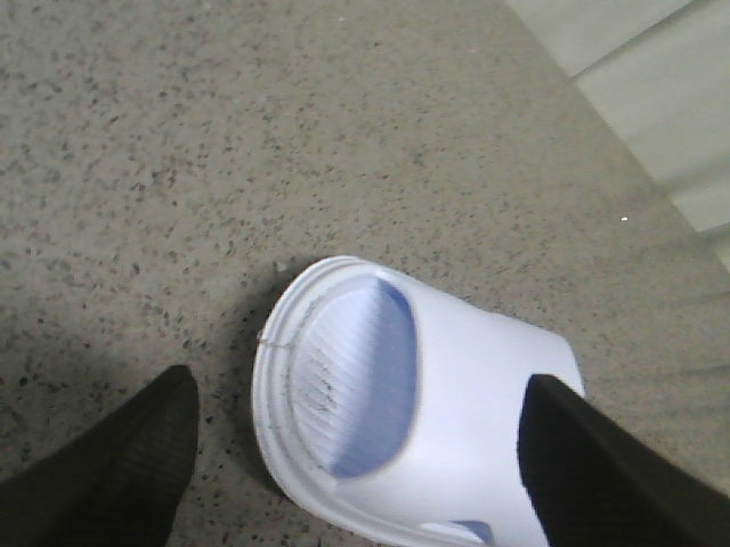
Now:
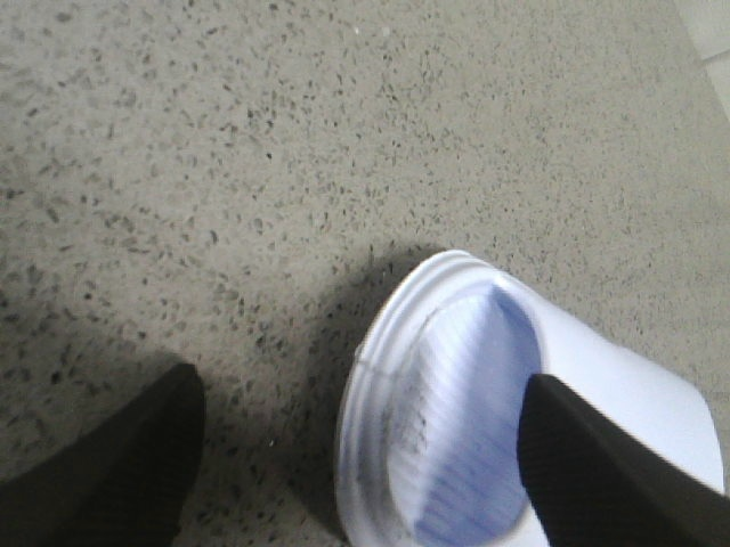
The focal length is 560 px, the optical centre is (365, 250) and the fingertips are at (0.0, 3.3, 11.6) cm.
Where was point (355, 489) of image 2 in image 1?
[269, 435]
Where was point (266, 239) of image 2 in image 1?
[181, 266]
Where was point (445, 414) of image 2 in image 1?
[351, 383]
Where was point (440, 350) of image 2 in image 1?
[338, 332]
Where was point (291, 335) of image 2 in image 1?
[212, 337]
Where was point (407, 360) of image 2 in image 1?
[302, 337]
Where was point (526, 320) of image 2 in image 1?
[405, 300]
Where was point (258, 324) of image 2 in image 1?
[183, 330]
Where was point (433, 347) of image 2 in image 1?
[329, 329]
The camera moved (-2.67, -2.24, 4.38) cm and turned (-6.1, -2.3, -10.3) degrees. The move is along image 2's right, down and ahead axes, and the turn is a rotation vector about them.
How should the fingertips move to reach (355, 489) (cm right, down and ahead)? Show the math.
Same point in image 1: (269, 435)
Lens distortion: small
Corrected for the turn = (269, 435) rotated by (6.1, 2.3, 10.3) degrees = (269, 353)
Disparity in y = 353 - 489 = -136 px
Pixels from centre = 353 - 250 = 103 px
Depth = (focal length * move down - pixels from centre * move ahead) / disparity = (560 * (-2.24) - 103 * 4.38) / (-136) = (-1254.4 - 451.14) / (-136) = -1705.54 / (-136) = 12.5 cm
Right of the camera = (x - centre x) * depth / focal length = (355 - 365) * 12.5 / 560 = -0.2 cm
Down from the camera = (y - centre y) * depth / focal length = (489 - 250) * 12.5 / 560 = 5.3 cm
From the fingertips = (right, down, depth) - fingertips = (-0.2, 5.3, 12.5) - (0.0, 3.3, 11.6) = (-0.2, 2.0, 0.9) cm
Between the fingers? no
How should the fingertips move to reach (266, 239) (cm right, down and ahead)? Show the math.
Same point in image 1: (181, 266)
Lens distortion: small
Corrected for the turn = (181, 266) rotated by (6.1, 2.3, 10.3) degrees = (210, 176)
Disparity in y = 176 - 239 = -63 px
Pixels from centre = 176 - 250 = -74 px
Depth = (focal length * move down - pixels from centre * move ahead) / disparity = (560 * (-2.24) - (-74) * 4.38) / (-63) = (-1254.4 - (-324.12)) / (-63) = -930.28 / (-63) = 14.8 cm
Right of the camera = (x - centre x) * depth / focal length = (266 - 365) * 14.8 / 560 = -2.6 cm
Down from the camera = (y - centre y) * depth / focal length = (239 - 250) * 14.8 / 560 = -0.3 cm
From the fingertips = (right, down, depth) - fingertips = (-2.6, -0.3, 14.8) - (0.0, 3.3, 11.6) = (-2.6, -3.6, 3.2) cm
Between the fingers? no
